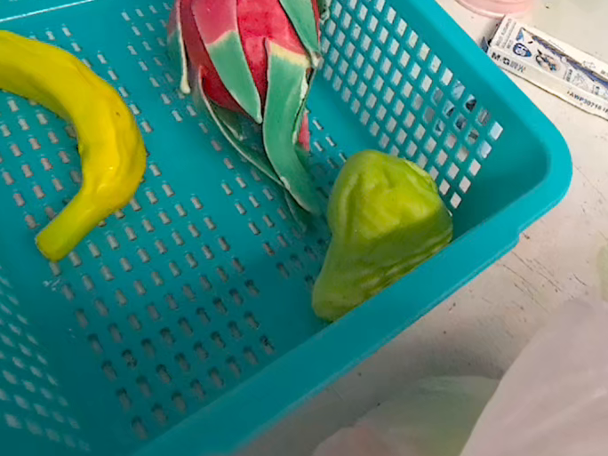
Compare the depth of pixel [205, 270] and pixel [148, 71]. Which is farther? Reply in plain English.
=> It would be pixel [148, 71].
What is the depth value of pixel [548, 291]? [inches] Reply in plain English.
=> The camera is 14.1 in from pixel [548, 291].
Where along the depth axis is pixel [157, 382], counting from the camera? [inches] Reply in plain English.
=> That's 12.8 in.
